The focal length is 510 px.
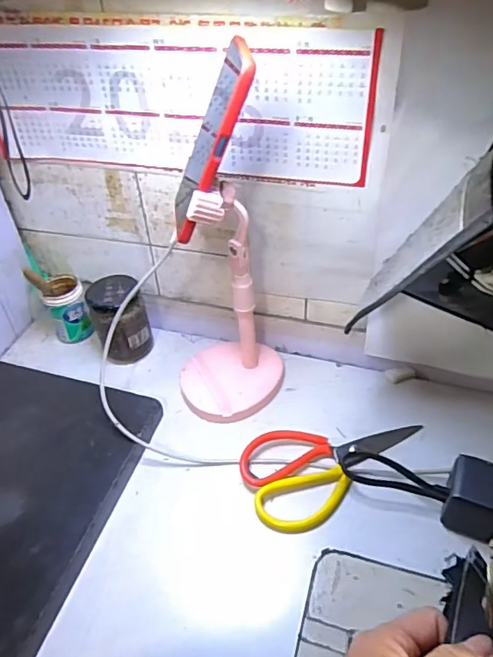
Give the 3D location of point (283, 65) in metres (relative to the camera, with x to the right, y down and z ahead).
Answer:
(0.033, -0.237, 0.456)

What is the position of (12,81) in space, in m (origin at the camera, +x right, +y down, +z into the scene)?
(-0.251, -0.265, 0.542)

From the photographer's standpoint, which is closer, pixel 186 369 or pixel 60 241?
pixel 186 369

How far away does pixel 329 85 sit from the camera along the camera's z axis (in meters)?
0.454

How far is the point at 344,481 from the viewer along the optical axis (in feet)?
1.669

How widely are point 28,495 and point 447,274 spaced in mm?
469

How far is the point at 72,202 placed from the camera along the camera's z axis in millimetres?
638

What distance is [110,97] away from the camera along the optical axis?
52.9cm

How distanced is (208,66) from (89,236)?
285 mm

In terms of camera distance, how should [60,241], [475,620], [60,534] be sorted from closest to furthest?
1. [475,620]
2. [60,534]
3. [60,241]

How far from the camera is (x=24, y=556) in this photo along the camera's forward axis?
17.95 inches

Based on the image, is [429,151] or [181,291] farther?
[181,291]

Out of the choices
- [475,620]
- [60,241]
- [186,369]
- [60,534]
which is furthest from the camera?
[60,241]

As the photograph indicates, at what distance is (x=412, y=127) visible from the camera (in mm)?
440

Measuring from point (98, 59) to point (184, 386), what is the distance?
364mm

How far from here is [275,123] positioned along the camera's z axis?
1.611ft

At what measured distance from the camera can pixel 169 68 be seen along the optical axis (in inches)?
19.26

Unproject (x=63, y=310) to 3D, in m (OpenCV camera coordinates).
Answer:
(-0.240, -0.024, 0.664)

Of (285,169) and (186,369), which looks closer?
(285,169)

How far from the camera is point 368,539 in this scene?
475 mm

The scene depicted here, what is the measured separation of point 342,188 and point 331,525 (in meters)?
0.336

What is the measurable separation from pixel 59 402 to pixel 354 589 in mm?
368

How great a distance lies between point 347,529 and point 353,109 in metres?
0.394
